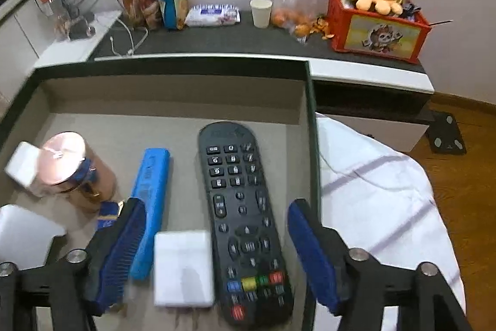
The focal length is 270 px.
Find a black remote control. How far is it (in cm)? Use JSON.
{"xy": [252, 283], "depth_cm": 14.4}
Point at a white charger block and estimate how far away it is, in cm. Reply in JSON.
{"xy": [183, 256], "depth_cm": 15.1}
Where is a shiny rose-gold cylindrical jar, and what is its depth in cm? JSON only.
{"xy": [70, 168], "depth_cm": 16.0}
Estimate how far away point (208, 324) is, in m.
0.142
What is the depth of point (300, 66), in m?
0.194
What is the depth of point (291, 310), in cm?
13.4
